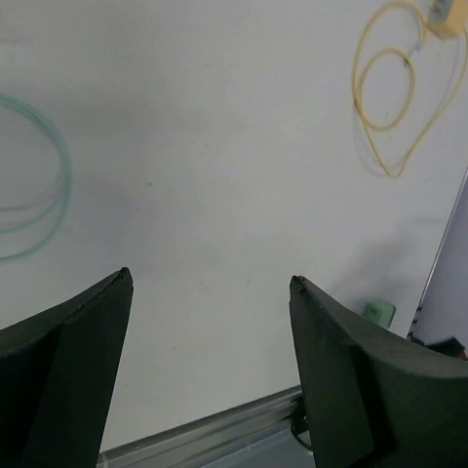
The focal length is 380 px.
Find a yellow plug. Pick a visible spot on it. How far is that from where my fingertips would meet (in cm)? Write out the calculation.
Where the fingertips would meet: at (210, 282), depth ~ 14.9 cm
Yellow plug: at (448, 15), depth ~ 44.8 cm
Ahead = object depth - fingertip depth = 44.8 - 14.9 = 29.9 cm
Right of the fingertips ~ 27.1 cm
Down from the fingertips ~ -28.1 cm
Straight-line distance = sqrt(ahead**2 + right**2 + down**2) = sqrt(29.9**2 + 27.1**2 + (-28.1)**2) = 49.2 cm
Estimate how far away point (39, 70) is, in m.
0.248
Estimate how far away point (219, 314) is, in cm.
42.2
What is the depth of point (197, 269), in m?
0.383
